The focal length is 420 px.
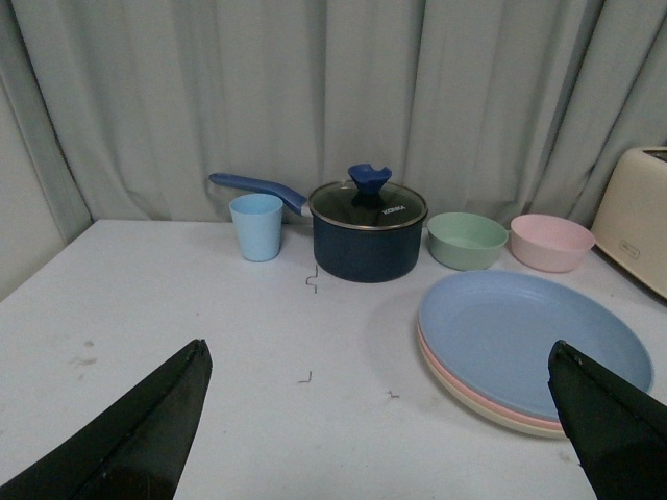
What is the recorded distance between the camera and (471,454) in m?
0.357

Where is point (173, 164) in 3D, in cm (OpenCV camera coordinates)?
(-25.1, -14.4, 64.9)

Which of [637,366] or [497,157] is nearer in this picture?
[637,366]

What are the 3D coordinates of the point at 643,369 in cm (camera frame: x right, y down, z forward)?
(29.1, 10.6, 38.7)

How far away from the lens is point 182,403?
3.34 inches

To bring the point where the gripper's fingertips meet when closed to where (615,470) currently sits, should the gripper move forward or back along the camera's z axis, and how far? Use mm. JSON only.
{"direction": "back", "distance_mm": 22}

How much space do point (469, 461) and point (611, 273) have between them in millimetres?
429

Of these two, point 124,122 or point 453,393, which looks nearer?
point 453,393

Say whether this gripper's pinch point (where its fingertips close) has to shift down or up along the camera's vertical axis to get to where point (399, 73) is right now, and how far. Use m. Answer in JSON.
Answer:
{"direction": "up", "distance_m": 0.271}

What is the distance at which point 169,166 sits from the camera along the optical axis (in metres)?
0.650

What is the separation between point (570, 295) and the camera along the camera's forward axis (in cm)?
49.4

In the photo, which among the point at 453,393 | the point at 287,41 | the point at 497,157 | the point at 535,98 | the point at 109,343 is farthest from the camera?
the point at 497,157

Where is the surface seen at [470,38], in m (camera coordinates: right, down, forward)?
(0.177, -0.283, 0.534)

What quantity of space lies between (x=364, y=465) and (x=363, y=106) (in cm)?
46.1

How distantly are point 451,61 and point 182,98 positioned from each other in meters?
0.375

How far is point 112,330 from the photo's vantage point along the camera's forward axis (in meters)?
0.492

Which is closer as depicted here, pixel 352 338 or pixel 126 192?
pixel 352 338

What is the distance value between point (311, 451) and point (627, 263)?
533mm

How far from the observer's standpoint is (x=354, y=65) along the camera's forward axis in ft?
1.830

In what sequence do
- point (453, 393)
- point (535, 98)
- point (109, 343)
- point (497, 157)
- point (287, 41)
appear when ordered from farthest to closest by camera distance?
point (497, 157), point (535, 98), point (287, 41), point (109, 343), point (453, 393)

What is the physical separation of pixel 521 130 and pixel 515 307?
27.8cm

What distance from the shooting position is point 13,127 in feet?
1.824

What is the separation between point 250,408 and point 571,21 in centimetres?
59.9

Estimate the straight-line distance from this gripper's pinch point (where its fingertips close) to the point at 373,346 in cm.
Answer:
38.1

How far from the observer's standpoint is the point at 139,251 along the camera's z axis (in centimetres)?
64.8

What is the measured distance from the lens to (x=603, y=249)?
0.647 m

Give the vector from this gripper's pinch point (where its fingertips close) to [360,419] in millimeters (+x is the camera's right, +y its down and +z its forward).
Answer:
(16, 131, 285)
